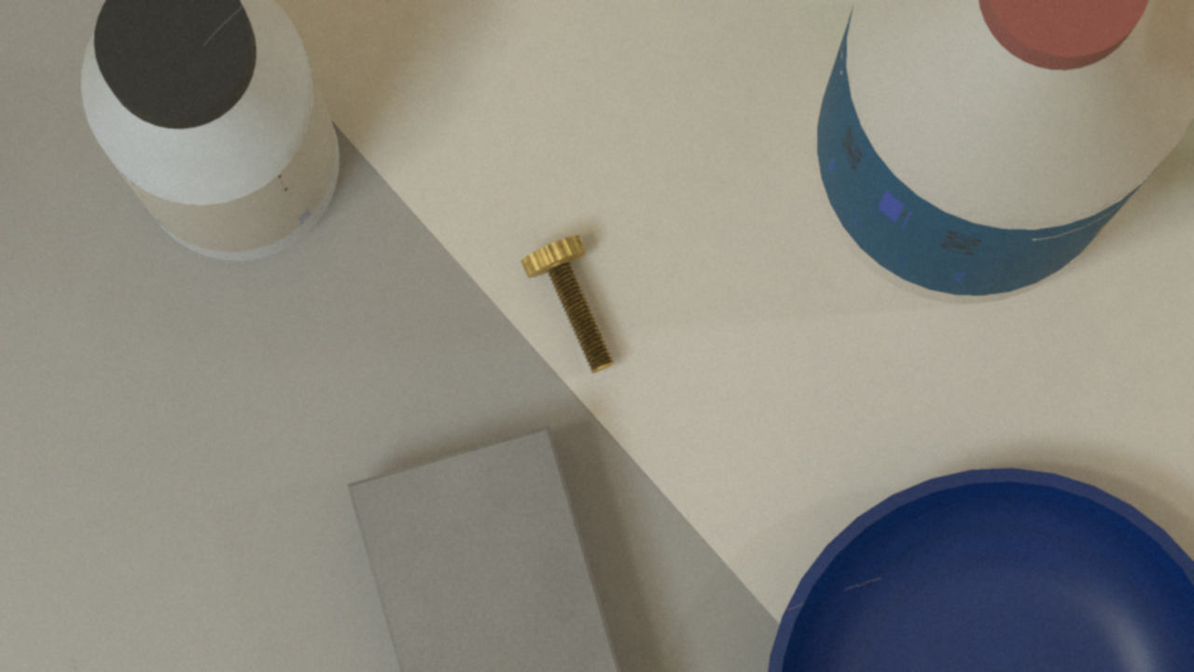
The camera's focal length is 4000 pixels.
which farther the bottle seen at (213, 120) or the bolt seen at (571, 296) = The bolt.
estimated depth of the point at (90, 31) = 91 cm.
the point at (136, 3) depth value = 76 cm.
